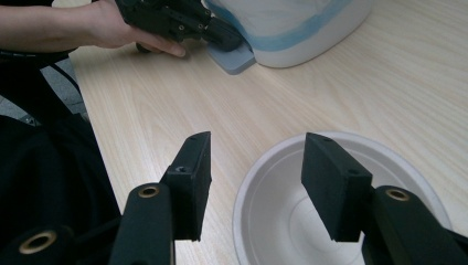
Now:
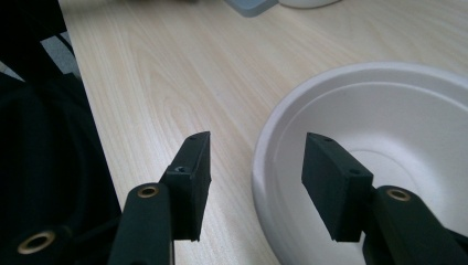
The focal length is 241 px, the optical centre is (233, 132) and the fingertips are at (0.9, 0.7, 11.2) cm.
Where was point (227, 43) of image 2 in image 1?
[215, 98]
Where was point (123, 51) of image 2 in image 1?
[126, 102]
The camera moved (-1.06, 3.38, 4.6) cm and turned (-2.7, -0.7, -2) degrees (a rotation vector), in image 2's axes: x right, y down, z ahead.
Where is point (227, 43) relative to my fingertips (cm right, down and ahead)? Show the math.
In image 1: (215, 98)
Lens distortion: small
Corrected for the turn = (215, 98) rotated by (2.7, 0.7, 2) degrees = (219, 86)
Shift in y = 86 - 43 = 43 px
Pixels from centre = 86 - 132 = -46 px
Depth = (focal length * move down - pixels from centre * move ahead) / shift = (241 * 3.38 - (-46) * 4.6) / 43 = (814.58 - (-211.6)) / 43 = 1026.18 / 43 = 23.9 cm
Right of the camera = (x - centre x) * depth / focal length = (227 - 233) * 23.9 / 241 = -0.6 cm
Down from the camera = (y - centre y) * depth / focal length = (43 - 132) * 23.9 / 241 = -8.8 cm
Offset = (right, down, depth) - fingertips = (-0.6, -8.8, 23.9) - (0.9, 0.7, 11.2) = (-1.5, -9.5, 12.7) cm
Between the fingers? no
